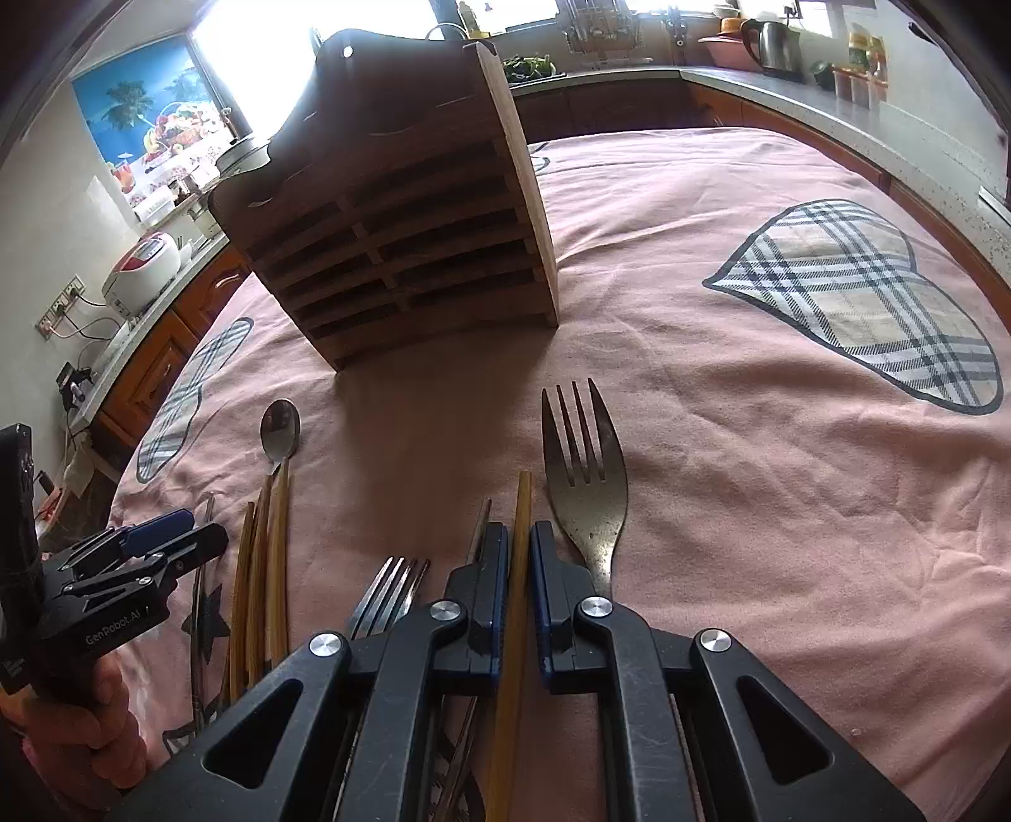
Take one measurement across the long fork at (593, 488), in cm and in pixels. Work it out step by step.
Physical size ~ 2.7 cm
Opposite edges: (549, 495), (627, 484)
Size in pixels = sqrt((627 - 549)**2 + (495 - 484)**2) = 79 px
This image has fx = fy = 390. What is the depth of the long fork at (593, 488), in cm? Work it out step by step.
Depth = focal length * physical size / size in pixels = 390 * 2.7 / 79 = 13.3 cm
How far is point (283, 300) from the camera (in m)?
0.18
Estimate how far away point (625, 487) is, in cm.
12.7
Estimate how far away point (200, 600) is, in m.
0.15
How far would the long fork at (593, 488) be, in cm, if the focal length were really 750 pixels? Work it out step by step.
Depth = focal length * physical size / size in pixels = 750 * 2.7 / 79 = 25.6 cm
